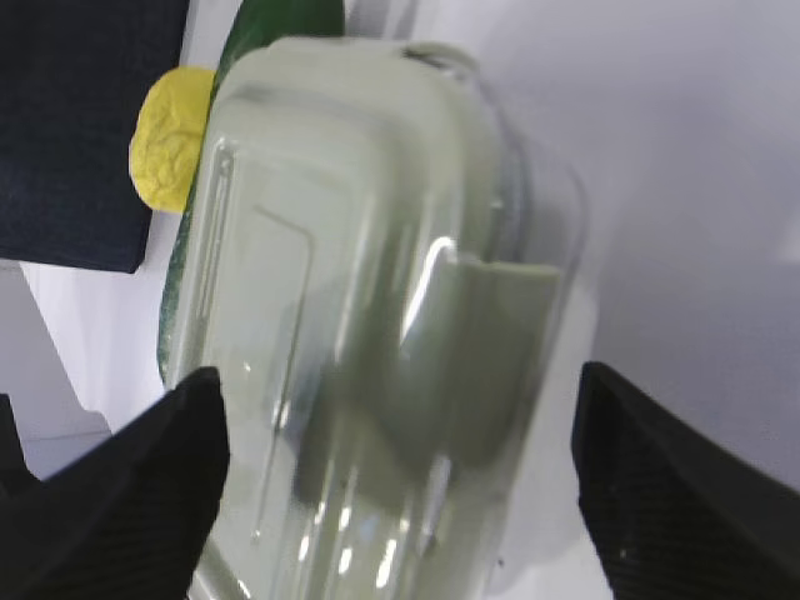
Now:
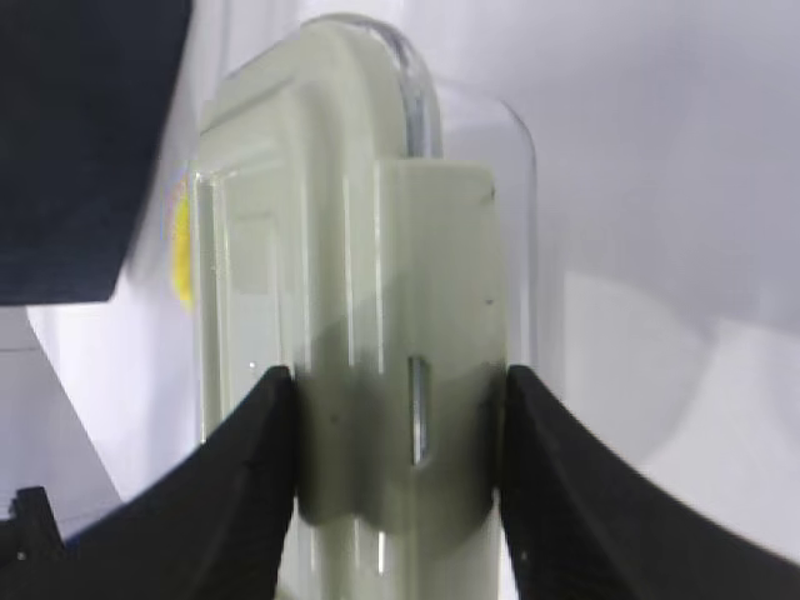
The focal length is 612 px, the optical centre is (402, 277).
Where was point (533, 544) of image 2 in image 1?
on the gripper
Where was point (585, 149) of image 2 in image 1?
[589, 20]
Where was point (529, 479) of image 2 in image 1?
on the gripper
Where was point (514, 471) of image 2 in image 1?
on the gripper
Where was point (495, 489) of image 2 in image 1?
on the gripper
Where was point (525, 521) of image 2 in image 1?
on the gripper
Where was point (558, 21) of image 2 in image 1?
out of view
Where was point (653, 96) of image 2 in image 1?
out of view
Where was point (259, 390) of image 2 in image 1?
on the gripper
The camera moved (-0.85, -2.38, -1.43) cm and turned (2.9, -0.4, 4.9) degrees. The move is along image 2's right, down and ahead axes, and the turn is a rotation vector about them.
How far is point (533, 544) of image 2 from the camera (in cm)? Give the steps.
In image 1: it moves with the camera, so can't triangulate
Depth by eye ≈ 9.1 cm
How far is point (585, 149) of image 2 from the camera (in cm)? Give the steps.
In image 1: (589, 20)
Lens distortion: small
Corrected for the turn = (589, 20) rotated by (-2.9, 0.4, -4.9) degrees = (569, 40)
Shift in y = 40 - 149 = -109 px
Pixels from centre = 40 - 277 = -237 px
Depth = (focal length × move down - pixels from centre × move ahead) / shift = (612 × (-2.38) - (-237) × (-1.43)) / (-109) = (-1456.56 - 338.91) / (-109) = -1795.47 / (-109) = 16.5 cm
